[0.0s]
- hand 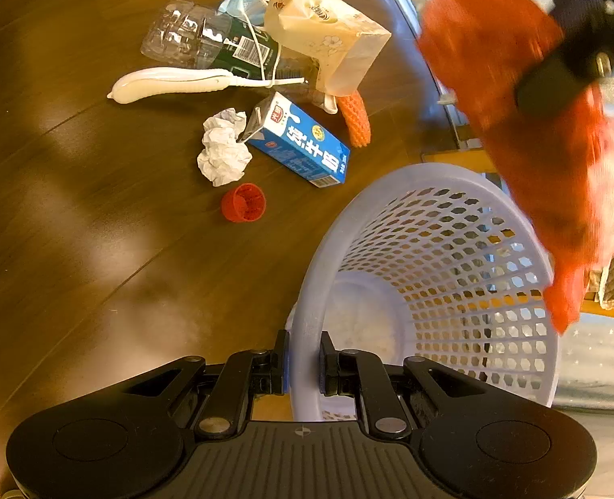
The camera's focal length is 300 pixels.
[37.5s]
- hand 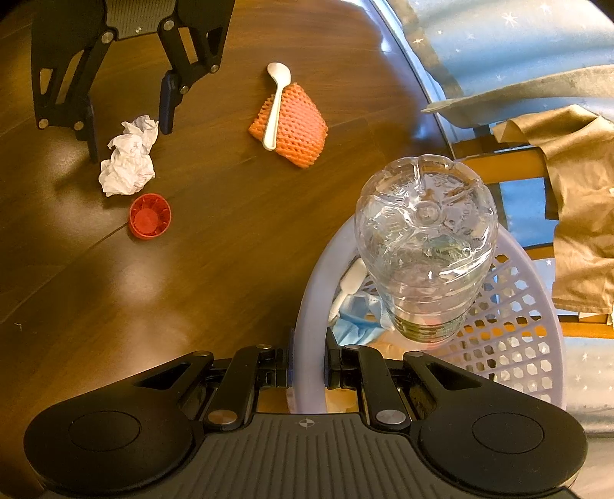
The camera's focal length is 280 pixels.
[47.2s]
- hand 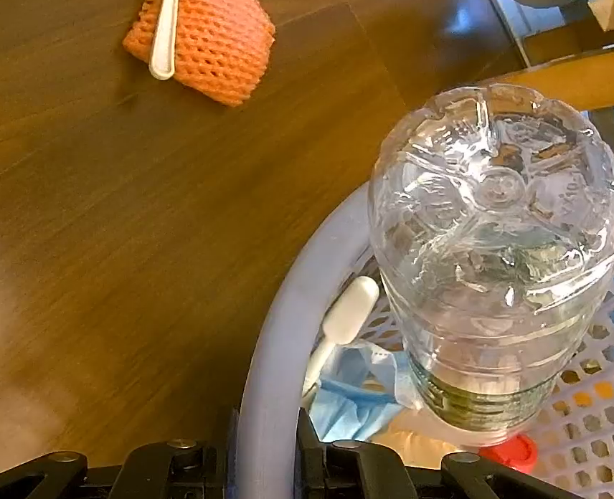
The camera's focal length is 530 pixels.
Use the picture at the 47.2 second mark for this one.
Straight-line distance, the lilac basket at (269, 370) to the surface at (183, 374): 0.19 metres.
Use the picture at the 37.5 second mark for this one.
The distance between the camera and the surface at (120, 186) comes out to 0.18 metres.
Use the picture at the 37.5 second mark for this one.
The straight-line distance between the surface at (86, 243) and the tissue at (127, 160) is 0.07 metres.
